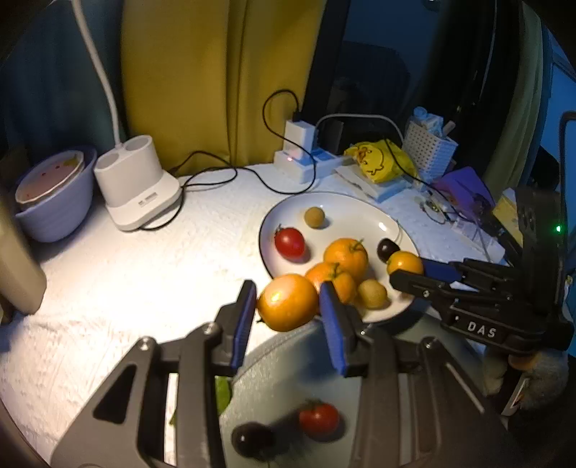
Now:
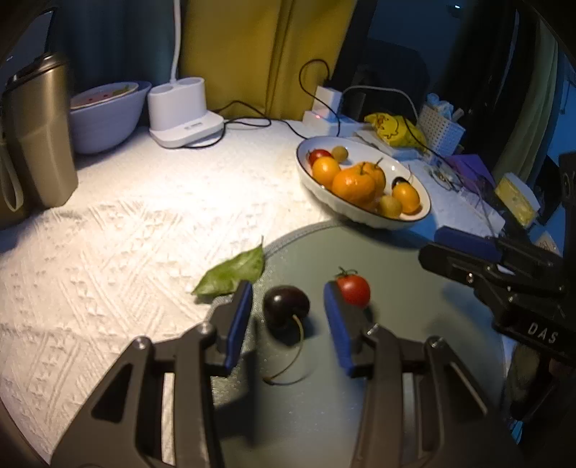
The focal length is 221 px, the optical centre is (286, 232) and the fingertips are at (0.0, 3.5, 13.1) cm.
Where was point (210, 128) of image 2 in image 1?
[166, 201]
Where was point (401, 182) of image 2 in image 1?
[390, 247]
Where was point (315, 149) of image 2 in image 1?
[282, 228]
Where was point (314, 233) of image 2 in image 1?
[284, 344]
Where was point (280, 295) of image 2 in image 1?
[245, 439]
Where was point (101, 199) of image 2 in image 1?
[69, 310]
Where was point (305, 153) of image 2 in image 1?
[270, 234]
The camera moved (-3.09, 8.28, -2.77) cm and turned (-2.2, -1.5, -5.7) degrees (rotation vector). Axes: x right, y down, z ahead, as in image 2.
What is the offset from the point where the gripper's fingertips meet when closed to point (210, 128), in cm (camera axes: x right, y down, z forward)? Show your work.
In image 1: (166, 201)
Lens distortion: too large to triangulate
Depth by eye ≈ 26.8 cm
Right of the camera ≈ -10.4 cm
Down from the camera ≈ -14.4 cm
From the fingertips = (right, down, depth) − fingertips = (-10.4, -14.4, 26.8) − (0.0, 3.5, 13.1) = (-10.4, -17.9, 13.7) cm
Would closing now pinch that exact spot? no
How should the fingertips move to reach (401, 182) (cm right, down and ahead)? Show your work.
In image 1: (390, 247)
Lens distortion: too large to triangulate
Depth by eye ≈ 25.0 cm
Right of the camera ≈ 14.8 cm
Down from the camera ≈ -6.5 cm
From the fingertips = (right, down, depth) − fingertips = (14.8, -6.5, 25.0) − (0.0, 3.5, 13.1) = (14.8, -10.0, 11.9) cm
Would closing now pinch that exact spot? no
